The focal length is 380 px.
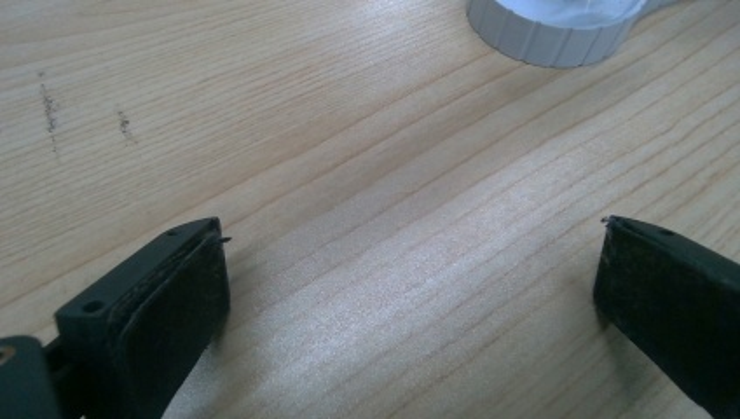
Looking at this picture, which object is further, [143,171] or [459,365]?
[143,171]

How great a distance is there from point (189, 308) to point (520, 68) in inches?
4.94

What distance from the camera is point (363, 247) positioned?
0.103 m

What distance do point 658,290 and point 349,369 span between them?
2.55 inches

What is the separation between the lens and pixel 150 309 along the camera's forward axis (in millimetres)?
61

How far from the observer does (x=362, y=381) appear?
0.287 ft

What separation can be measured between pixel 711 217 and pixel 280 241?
0.120 meters

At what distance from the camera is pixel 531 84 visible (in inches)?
5.04

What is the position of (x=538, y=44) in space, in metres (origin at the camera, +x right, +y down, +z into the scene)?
(0.056, -0.055, 0.126)

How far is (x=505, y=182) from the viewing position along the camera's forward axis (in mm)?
111

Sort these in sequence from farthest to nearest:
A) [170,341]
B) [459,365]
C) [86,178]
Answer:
[86,178] > [459,365] > [170,341]

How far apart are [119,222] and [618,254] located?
0.126 m

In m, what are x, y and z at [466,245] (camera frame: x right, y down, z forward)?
(0.026, 0.010, 0.102)

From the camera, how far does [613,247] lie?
0.078 metres

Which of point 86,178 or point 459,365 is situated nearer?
point 459,365

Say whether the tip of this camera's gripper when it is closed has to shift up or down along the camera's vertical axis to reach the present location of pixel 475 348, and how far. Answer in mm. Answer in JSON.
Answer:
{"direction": "down", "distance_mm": 26}

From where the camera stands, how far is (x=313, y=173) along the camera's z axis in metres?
0.113

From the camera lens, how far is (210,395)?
87mm

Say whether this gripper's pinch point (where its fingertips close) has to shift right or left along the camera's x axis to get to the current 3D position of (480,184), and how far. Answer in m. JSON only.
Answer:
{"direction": "right", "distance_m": 0.023}

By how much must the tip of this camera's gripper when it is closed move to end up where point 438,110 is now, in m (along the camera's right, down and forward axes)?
(0.013, -0.040, 0.010)

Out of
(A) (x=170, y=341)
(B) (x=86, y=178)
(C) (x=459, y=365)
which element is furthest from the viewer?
(B) (x=86, y=178)

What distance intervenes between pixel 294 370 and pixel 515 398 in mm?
51

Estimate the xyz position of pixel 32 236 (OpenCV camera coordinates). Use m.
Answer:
(-0.094, 0.007, 0.105)

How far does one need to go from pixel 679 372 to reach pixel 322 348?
71 mm

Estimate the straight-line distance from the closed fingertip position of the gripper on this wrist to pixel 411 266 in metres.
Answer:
0.016

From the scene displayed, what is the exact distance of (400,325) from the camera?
93 millimetres

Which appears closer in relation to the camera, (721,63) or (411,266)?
(411,266)
